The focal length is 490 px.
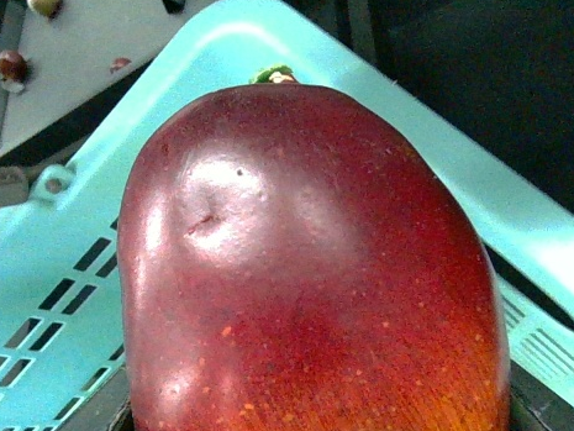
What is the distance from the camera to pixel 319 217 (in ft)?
0.220

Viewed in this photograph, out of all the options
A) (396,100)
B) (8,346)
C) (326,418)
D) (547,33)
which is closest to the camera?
(326,418)

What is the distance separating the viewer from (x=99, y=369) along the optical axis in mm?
312

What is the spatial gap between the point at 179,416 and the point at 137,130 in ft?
0.608

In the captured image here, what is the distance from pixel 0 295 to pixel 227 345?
8.53 inches

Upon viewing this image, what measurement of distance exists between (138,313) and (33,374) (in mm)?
252

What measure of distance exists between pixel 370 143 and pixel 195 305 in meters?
0.035

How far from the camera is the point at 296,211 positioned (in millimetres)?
67

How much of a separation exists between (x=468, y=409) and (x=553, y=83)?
20.53 inches

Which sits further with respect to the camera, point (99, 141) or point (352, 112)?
point (99, 141)

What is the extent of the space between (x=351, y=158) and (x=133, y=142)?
0.180 m

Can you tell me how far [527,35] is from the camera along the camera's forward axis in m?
0.537

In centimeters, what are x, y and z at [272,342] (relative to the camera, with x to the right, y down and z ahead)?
(-0.2, 1.7, 6.3)

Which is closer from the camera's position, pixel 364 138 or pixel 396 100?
pixel 364 138

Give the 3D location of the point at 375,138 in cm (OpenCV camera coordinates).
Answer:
(1.3, -1.1, 7.5)

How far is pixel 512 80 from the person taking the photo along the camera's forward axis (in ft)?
1.724

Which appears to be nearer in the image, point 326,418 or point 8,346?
point 326,418

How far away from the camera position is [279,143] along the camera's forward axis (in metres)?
0.071

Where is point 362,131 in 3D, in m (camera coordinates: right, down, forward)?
(0.011, -0.013, 0.075)

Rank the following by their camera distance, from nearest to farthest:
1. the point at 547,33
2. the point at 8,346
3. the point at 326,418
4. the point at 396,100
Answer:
the point at 326,418, the point at 396,100, the point at 8,346, the point at 547,33

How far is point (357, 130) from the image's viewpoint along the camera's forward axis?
75 mm

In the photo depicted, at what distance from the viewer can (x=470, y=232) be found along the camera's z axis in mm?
75

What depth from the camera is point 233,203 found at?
0.228ft
